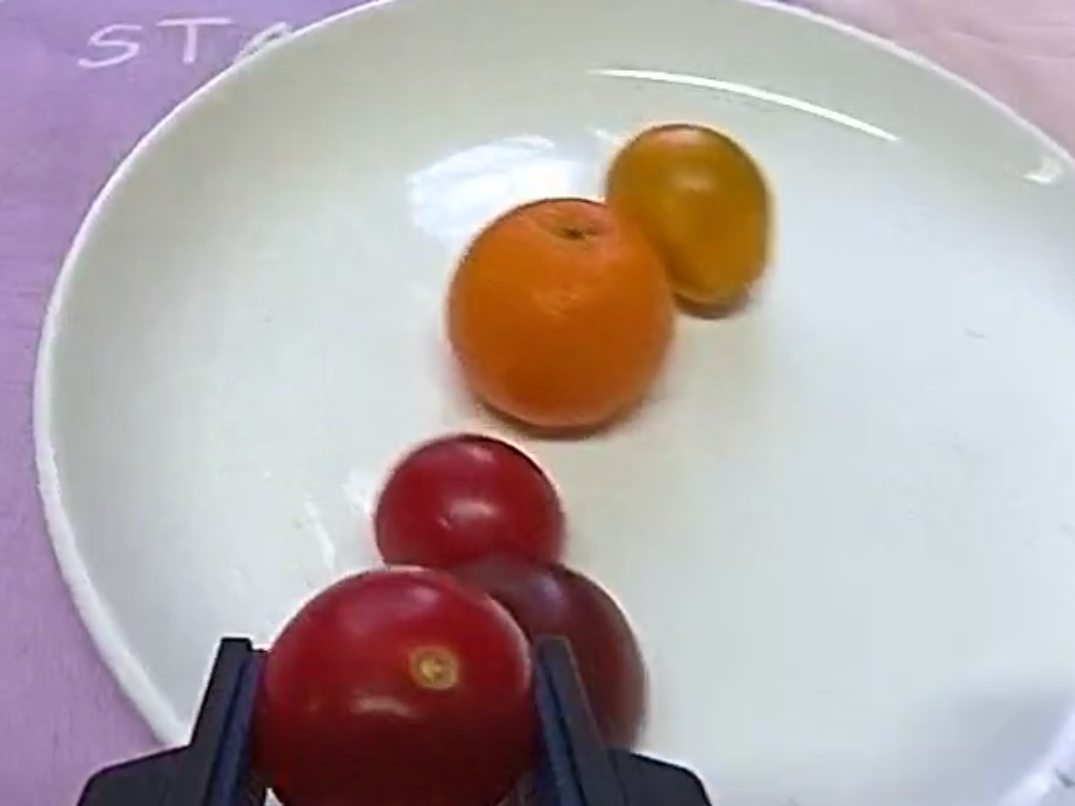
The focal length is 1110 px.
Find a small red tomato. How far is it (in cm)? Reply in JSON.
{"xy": [400, 684], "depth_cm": 10.1}
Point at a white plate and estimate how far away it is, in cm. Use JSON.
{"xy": [931, 521], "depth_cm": 21.0}
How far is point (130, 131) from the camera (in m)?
0.282
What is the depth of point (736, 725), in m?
0.185
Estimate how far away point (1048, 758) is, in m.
0.172
